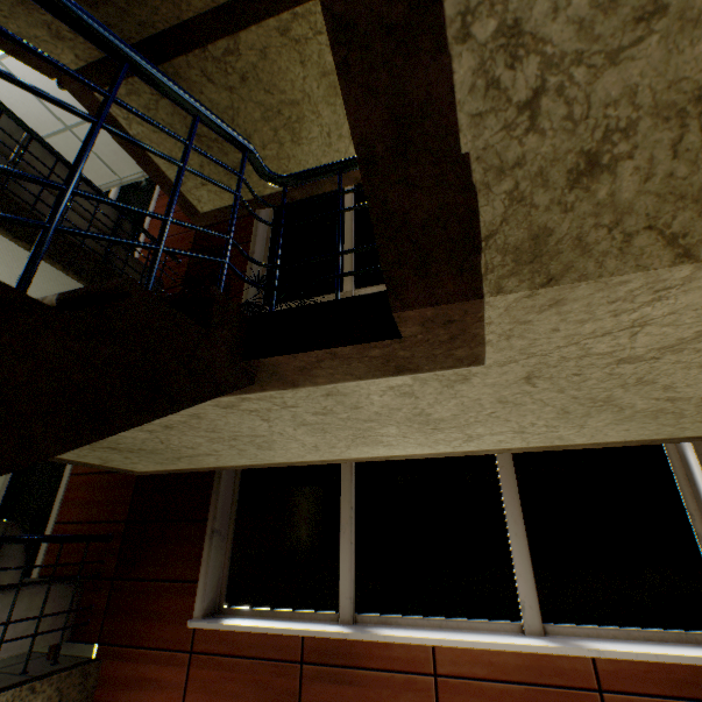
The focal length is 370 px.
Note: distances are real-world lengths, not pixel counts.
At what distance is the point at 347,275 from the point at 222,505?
297 centimetres

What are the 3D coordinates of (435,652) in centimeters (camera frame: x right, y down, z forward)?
(60, 211, 257)

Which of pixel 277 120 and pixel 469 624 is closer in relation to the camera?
pixel 469 624

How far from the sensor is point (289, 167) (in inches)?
182

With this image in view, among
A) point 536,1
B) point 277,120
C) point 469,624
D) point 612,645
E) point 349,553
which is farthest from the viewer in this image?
point 277,120

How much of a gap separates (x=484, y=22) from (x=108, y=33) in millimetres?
1064

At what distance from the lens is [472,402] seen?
179 centimetres

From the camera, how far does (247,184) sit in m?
1.80

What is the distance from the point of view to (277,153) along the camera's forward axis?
4465 mm

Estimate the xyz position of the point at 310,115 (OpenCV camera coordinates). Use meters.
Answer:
(-0.44, -2.54, 4.06)

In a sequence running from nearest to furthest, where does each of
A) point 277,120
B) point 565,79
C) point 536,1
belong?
point 536,1
point 565,79
point 277,120

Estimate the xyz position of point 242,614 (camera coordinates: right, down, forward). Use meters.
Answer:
(-0.94, 2.29, 3.24)

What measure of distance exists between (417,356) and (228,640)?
10.3ft

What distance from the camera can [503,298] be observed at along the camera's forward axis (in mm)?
998

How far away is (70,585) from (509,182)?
4686mm

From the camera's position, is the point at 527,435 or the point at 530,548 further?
the point at 530,548

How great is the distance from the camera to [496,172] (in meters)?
0.84

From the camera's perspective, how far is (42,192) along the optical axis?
3652 mm

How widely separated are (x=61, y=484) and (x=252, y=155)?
14.6 ft

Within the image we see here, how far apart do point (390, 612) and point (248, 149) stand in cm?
333

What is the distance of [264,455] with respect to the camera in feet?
9.96

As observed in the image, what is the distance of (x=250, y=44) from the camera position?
3.49m
